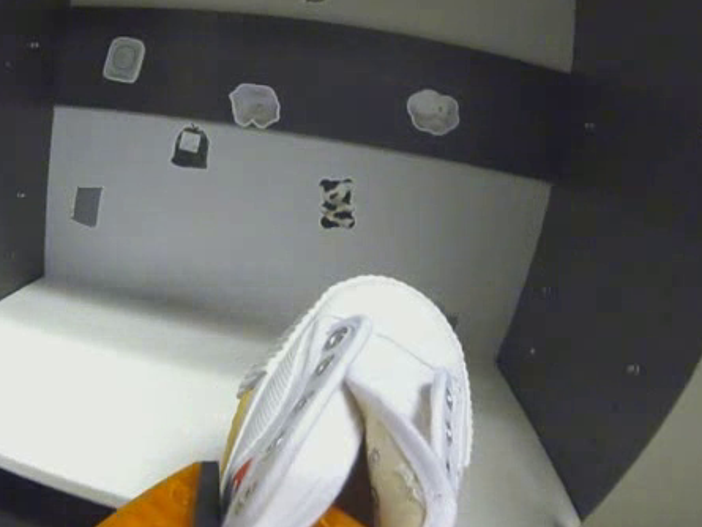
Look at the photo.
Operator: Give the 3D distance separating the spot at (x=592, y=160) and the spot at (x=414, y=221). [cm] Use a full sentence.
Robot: The spot at (x=592, y=160) and the spot at (x=414, y=221) are 17.4 centimeters apart.
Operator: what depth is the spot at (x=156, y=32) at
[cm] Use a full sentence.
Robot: Along the camera's viewing axis, the spot at (x=156, y=32) is 38.9 centimeters out.
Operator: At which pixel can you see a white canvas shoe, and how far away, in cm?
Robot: (x=360, y=414), 13.2 centimeters
